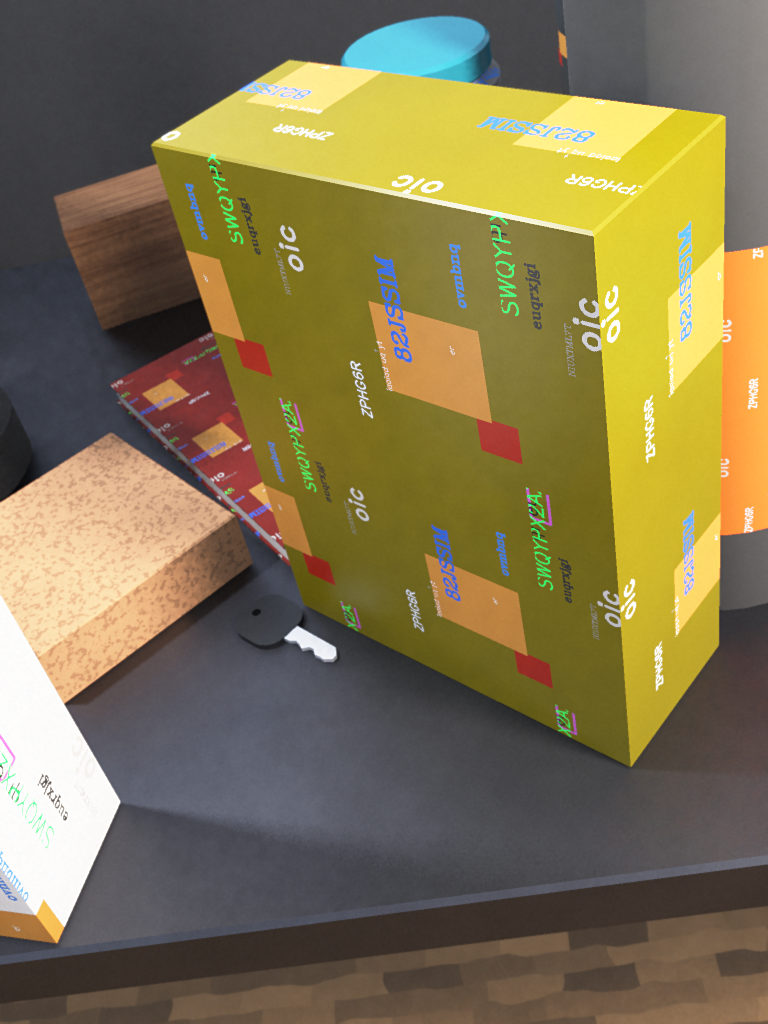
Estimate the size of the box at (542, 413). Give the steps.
Real span ≈ 16.7 cm
Edge pixels: (239, 410), (721, 416)
Apparent span = √((721 − 239)² + (416 − 410)²) = 482 px
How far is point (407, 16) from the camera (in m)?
1.00
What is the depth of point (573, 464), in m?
0.31
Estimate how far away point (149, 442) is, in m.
0.59
